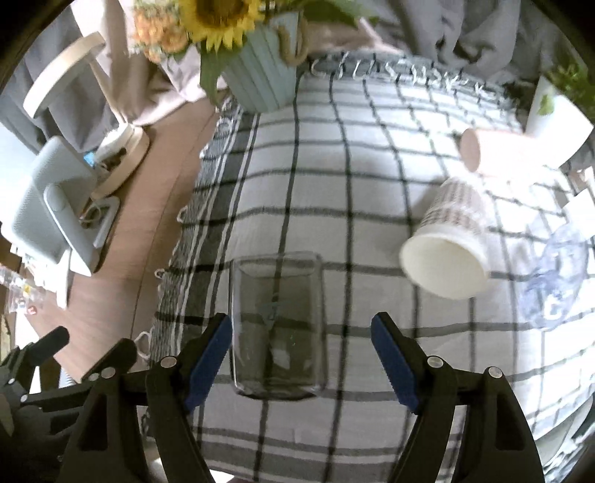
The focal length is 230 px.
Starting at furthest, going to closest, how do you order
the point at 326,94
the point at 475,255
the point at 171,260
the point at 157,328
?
the point at 326,94, the point at 171,260, the point at 157,328, the point at 475,255

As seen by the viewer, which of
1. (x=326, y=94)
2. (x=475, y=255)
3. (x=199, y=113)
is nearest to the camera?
(x=475, y=255)

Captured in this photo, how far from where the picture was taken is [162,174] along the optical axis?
0.295 m

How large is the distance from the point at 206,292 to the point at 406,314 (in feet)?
0.586

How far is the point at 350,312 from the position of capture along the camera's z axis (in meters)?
0.178

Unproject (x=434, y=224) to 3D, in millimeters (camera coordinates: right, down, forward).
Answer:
(92, -21, 137)

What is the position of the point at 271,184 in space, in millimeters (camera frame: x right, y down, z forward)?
(-32, -77, 238)

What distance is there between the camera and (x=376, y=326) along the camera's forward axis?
10.4 centimetres

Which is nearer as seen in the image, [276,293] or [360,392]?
[360,392]

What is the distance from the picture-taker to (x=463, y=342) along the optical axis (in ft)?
0.494

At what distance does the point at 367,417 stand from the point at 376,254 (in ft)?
0.455

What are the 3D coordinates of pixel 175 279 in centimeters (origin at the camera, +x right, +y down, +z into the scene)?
(-13.1, 2.5, 21.2)

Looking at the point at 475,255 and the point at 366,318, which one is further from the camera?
the point at 366,318

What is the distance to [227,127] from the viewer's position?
0.304 m

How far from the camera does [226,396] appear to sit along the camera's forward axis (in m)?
0.162

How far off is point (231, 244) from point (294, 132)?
17.2 centimetres

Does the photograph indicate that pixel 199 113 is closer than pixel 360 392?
No

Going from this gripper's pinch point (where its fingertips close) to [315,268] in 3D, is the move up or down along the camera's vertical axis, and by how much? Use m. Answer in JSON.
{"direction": "up", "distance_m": 0.025}

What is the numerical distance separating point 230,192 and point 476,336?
291mm

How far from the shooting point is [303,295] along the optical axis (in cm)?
18.9

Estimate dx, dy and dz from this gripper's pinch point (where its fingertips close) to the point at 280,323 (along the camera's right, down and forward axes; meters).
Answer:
(-0.017, 0.020, 0.053)

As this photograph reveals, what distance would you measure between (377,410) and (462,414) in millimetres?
83

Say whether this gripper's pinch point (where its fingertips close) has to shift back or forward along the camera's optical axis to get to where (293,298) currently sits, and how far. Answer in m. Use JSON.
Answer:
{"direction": "forward", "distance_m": 0.060}

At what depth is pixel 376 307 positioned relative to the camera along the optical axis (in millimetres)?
177

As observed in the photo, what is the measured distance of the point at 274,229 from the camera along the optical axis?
0.709 ft

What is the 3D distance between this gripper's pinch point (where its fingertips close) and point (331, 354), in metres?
0.061

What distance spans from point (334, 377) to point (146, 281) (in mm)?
226
